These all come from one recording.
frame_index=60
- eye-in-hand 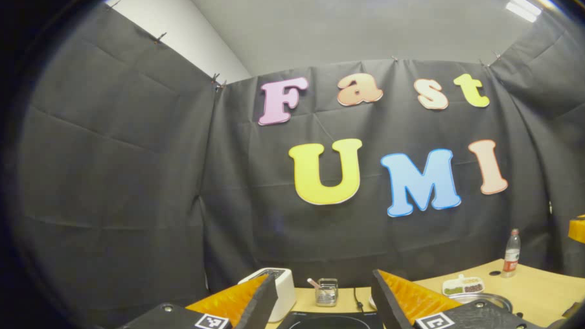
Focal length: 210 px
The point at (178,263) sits 78.5 centimetres from the camera.
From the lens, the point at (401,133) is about 93.9 centimetres away.
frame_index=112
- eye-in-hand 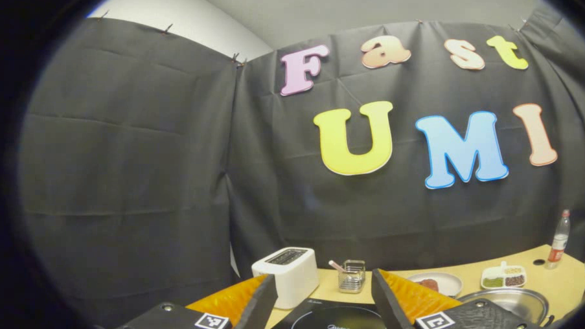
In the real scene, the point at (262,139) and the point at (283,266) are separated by 73.6 centimetres, point to point.
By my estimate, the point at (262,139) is 107.6 centimetres from the camera.
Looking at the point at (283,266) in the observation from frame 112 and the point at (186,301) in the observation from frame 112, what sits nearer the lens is the point at (283,266) in the observation from frame 112.
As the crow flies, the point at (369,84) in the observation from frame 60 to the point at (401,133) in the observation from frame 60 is 41.6 centimetres.
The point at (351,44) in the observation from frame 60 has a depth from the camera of 211.8 centimetres.
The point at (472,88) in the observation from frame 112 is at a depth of 61.2 centimetres.
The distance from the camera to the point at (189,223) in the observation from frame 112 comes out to 87.0 centimetres.
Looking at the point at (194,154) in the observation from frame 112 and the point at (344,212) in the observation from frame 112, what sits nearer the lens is the point at (344,212) in the observation from frame 112.
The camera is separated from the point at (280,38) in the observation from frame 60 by 218.8 centimetres.
